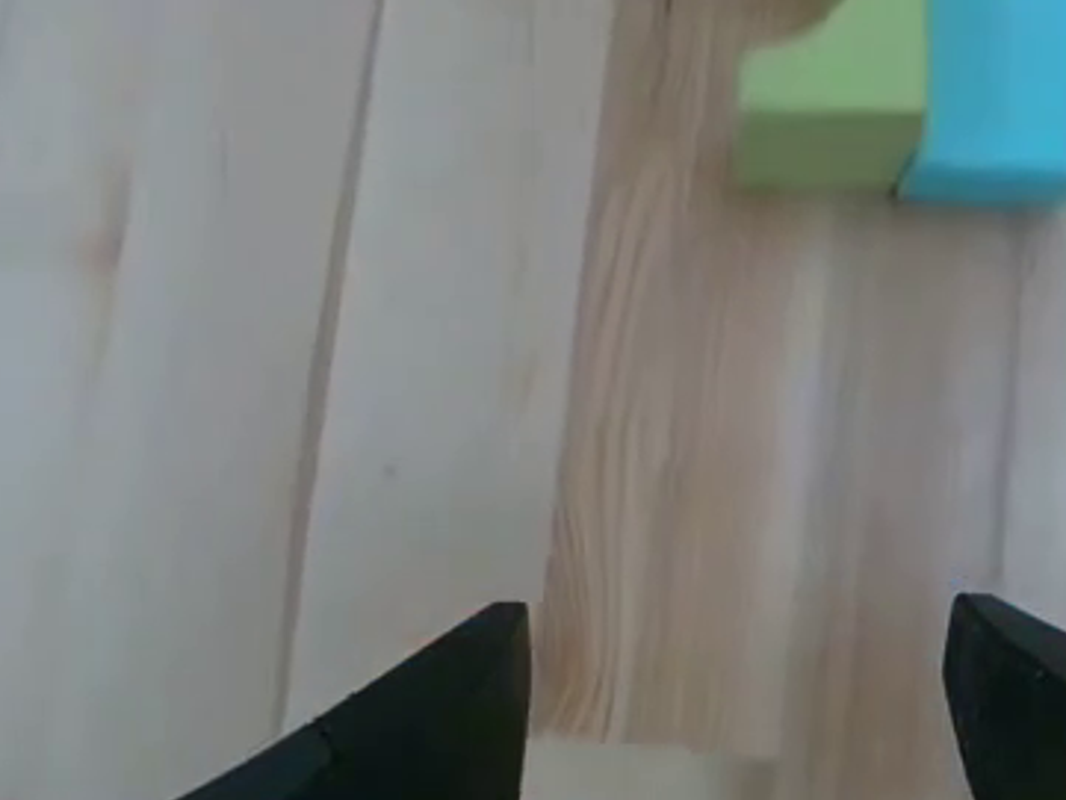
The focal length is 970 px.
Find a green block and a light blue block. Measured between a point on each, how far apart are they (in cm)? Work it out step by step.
Green block: pixel (831, 92), depth ≈ 14.5 cm
Light blue block: pixel (1002, 157), depth ≈ 15.7 cm
Gap across the image ≈ 3.1 cm
Depth gap = 15.7 − 14.5 = 1.2 cm
Straight-line distance = √(gap across the image² + depth gap²) = √(3.1² + 1.2²) = 3.3 cm
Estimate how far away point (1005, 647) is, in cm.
9.0
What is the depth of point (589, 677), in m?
0.168
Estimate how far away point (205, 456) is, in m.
0.175
